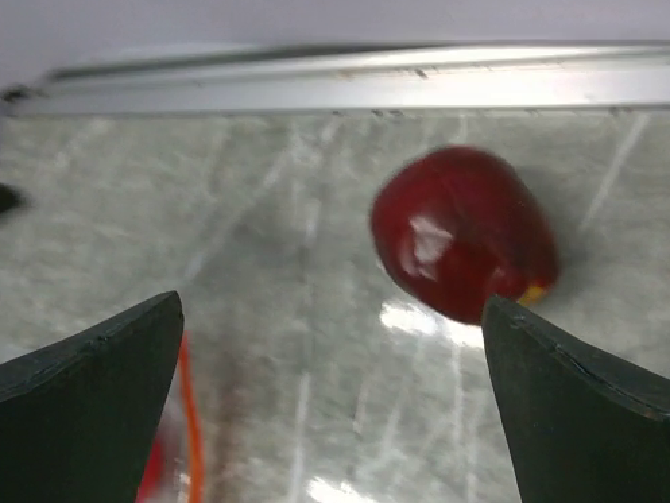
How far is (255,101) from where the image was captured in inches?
15.68

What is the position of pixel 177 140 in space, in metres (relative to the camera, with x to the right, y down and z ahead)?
(-0.128, -0.090, 0.431)

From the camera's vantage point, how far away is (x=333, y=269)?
0.333 meters

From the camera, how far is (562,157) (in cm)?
26.9

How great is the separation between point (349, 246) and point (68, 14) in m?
0.287

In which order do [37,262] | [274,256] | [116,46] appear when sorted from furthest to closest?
1. [37,262]
2. [116,46]
3. [274,256]

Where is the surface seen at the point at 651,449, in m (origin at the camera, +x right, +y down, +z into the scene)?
(0.040, 0.025, 0.066)

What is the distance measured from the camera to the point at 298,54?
15.32 inches

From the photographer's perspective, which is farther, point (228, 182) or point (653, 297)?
point (228, 182)

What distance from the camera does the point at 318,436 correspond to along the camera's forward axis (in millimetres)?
320

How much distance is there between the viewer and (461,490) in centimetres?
27.1

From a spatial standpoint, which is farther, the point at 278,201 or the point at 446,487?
the point at 278,201

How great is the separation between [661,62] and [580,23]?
1.76 inches

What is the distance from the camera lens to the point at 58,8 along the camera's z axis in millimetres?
394

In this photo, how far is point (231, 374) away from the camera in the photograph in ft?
1.192

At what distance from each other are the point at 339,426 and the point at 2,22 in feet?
1.424

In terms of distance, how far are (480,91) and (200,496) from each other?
0.318 meters

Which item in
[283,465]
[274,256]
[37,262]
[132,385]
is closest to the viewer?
[132,385]

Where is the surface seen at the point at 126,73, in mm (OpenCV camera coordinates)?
(-195, -166, 495)

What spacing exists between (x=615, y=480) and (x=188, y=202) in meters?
0.378

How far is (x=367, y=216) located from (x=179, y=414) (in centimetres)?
19.9

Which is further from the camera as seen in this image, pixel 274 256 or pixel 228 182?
pixel 228 182

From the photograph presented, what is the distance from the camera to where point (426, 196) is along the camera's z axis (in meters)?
0.230
